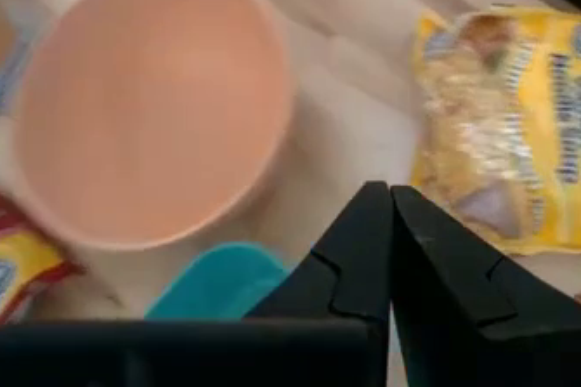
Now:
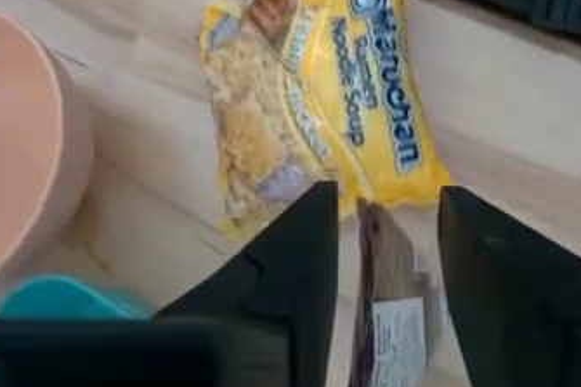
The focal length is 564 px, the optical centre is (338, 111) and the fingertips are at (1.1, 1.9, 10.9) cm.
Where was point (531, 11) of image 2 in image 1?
out of view
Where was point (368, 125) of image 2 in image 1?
out of view
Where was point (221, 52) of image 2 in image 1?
[436, 64]
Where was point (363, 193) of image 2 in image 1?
[559, 232]
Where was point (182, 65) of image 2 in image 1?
[376, 69]
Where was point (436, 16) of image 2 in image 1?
out of view
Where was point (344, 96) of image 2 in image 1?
[559, 131]
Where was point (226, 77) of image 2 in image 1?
[440, 88]
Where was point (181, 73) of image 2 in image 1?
[374, 77]
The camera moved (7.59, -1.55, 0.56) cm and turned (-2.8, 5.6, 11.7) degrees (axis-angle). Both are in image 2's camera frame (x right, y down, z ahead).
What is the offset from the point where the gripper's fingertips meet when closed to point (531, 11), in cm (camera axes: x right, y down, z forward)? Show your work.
Match in image 1: out of view, so can't triangulate
Estimated depth ≈ 30.3 cm
Right of the camera = (x − centre x) × depth ÷ focal length = (531 − 338) × 30.3 ÷ 564 = 10.4 cm
Down from the camera = (y − centre y) × depth ÷ focal length = (11 − 111) × 30.3 ÷ 564 = -5.4 cm
Offset = (right, down, depth) − fingertips = (10.4, -5.4, 30.3) − (1.1, 1.9, 10.9) = (9.3, -7.3, 19.4) cm
Is that point where the fingertips would close? no
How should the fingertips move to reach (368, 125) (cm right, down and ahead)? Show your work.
Match in image 1: out of view, so can't triangulate
Estimated depth ≈ 27.0 cm
Right of the camera = (x − centre x) × depth ÷ focal length = (368 − 338) × 27.0 ÷ 564 = 1.4 cm
Down from the camera = (y − centre y) × depth ÷ focal length = (125 − 111) × 27.0 ÷ 564 = 0.7 cm
Offset = (right, down, depth) − fingertips = (1.4, 0.7, 27.0) − (1.1, 1.9, 10.9) = (0.3, -1.2, 16.1) cm
Is that point where the fingertips would close? no
